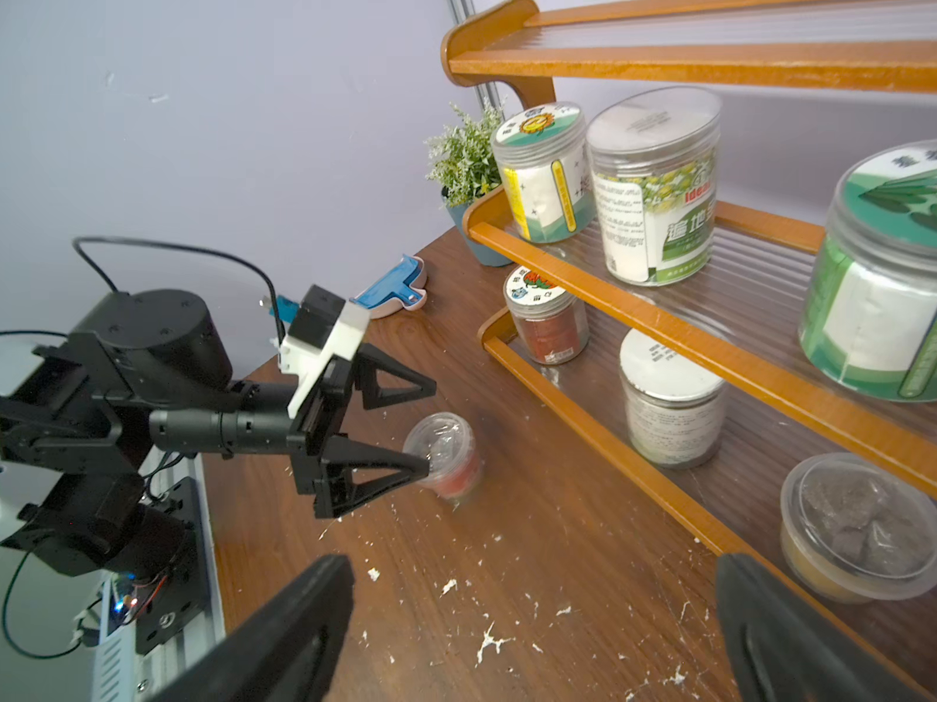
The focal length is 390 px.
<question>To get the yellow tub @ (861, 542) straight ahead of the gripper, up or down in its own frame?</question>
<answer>down</answer>
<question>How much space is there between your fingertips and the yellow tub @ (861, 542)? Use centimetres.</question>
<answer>about 25.2 centimetres</answer>
